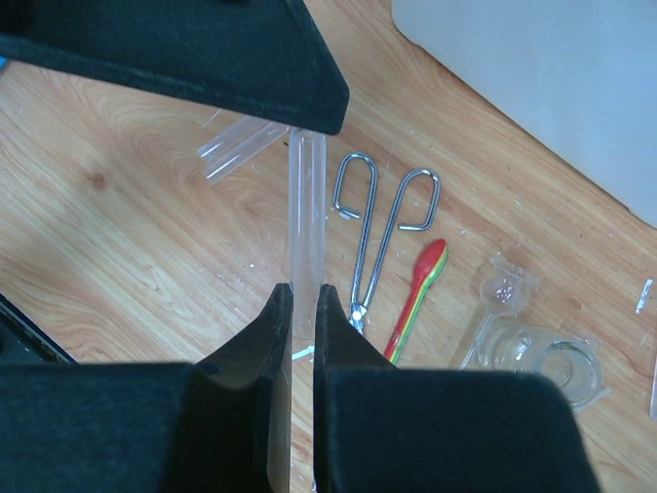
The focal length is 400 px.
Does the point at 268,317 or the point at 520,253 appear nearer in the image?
the point at 268,317

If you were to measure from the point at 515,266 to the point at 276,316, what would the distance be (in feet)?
0.767

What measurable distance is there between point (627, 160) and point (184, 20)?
0.985 ft

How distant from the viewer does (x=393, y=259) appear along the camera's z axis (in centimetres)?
29.5

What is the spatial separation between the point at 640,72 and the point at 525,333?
0.206 m

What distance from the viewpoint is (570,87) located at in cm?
28.2

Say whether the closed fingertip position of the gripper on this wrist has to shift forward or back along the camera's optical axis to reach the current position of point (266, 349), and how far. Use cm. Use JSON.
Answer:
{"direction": "back", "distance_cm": 6.3}

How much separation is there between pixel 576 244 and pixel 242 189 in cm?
25.1

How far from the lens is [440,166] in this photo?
30.1 cm

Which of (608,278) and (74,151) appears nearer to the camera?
(608,278)

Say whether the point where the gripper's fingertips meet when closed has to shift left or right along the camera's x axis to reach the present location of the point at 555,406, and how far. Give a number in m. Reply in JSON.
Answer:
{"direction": "right", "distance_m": 0.025}

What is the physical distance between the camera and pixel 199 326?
11.70 inches

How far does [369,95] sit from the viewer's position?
12.24 inches

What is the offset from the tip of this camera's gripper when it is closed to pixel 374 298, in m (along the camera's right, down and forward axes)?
(0.042, 0.020, 0.143)

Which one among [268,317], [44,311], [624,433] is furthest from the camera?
[44,311]

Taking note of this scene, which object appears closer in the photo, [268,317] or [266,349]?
[266,349]

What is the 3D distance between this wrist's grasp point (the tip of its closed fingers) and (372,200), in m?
0.163

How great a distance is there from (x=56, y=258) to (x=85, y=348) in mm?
75

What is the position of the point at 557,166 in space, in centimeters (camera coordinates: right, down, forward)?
(17.4, -5.8, 29.6)

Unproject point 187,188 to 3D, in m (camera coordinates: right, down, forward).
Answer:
(-0.108, -0.043, 0.311)

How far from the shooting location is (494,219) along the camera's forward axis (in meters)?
0.294

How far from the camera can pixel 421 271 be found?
0.282 meters

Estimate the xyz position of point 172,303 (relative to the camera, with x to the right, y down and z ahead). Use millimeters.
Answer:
(-115, 45, 301)

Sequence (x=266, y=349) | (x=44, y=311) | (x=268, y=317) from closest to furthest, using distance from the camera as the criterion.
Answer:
1. (x=266, y=349)
2. (x=268, y=317)
3. (x=44, y=311)

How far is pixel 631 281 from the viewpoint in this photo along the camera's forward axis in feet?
0.927

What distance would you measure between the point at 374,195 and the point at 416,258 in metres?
0.056

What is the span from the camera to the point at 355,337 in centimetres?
9.4
